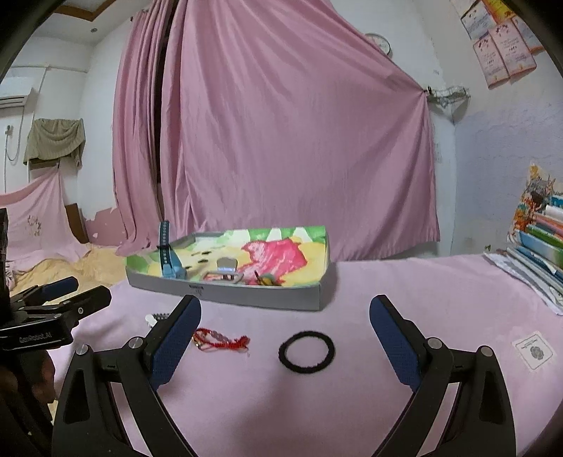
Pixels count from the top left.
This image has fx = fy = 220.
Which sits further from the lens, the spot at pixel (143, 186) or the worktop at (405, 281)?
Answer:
the spot at pixel (143, 186)
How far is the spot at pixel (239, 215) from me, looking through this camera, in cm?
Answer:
~107.2 centimeters
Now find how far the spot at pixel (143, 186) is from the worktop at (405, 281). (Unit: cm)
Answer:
~159.4 centimeters
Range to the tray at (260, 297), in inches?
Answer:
~9.8 inches
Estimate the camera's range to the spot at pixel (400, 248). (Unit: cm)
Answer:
~103.9 centimeters
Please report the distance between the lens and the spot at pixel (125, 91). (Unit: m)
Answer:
~1.100 meters
